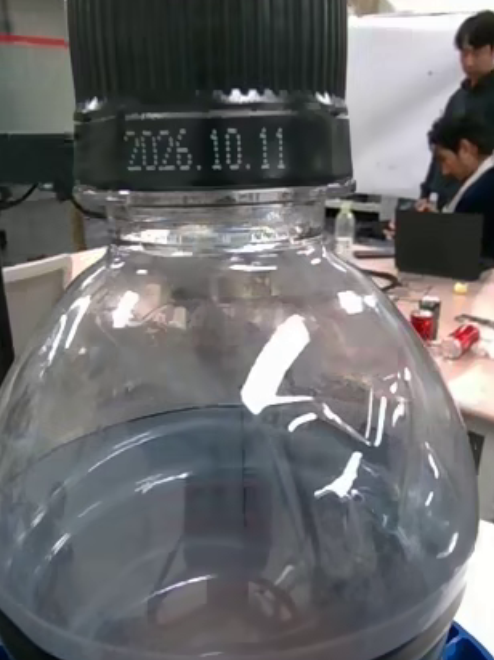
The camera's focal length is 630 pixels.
the spot at (20, 74) z-depth = 7.31 metres
depth reading for the spot at (478, 272) = 2.02 metres
depth at the spot at (454, 132) = 2.54 metres
nearest pick (the spot at (80, 267), the spot at (66, 114)) = the spot at (80, 267)
farther from camera (the spot at (84, 264) vs the spot at (432, 74)) = the spot at (432, 74)
